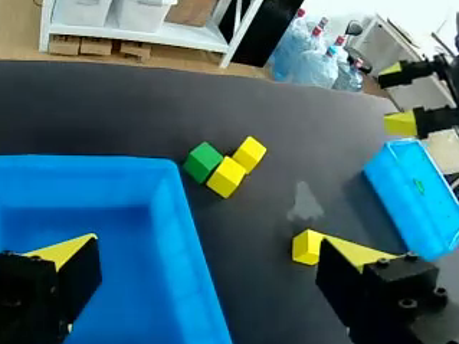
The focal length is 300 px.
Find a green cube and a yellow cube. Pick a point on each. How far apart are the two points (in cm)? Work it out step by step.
Green cube: at (202, 160), depth ~ 33.6 cm
Yellow cube: at (228, 174), depth ~ 33.5 cm
Gap across the image ~ 3.3 cm
Depth gap = 33.6 - 33.5 = 0.1 cm
Distance = sqrt(gap across the image**2 + depth gap**2) = sqrt(3.3**2 + 0.1**2) = 3.3 cm
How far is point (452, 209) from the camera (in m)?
0.45
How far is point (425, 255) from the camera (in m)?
0.38
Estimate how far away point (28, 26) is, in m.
1.47
